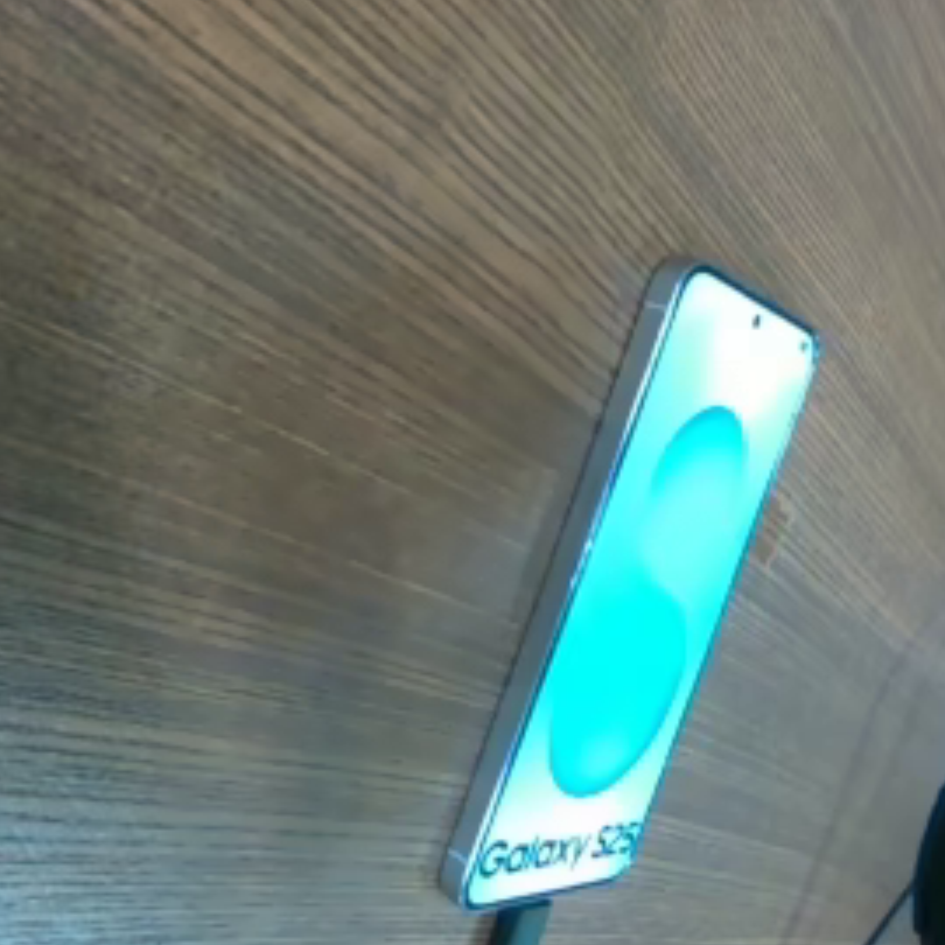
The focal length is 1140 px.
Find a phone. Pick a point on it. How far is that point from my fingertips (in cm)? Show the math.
Where the fingertips would meet: pixel (374, 832), depth ≈ 9.5 cm
Phone: pixel (715, 376), depth ≈ 24.8 cm
Forward = object depth − fingertip depth = 24.8 − 9.5 = 15.3 cm
Right of the fingertips ≈ 7.3 cm
Down from the fingertips ≈ -4.6 cm
Distance = √(forward² + right² + down²) = √(15.3² + 7.3² + (-4.6)²) = 17.6 cm
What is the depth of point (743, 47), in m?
0.23
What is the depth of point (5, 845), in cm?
16.0
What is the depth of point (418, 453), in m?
0.20
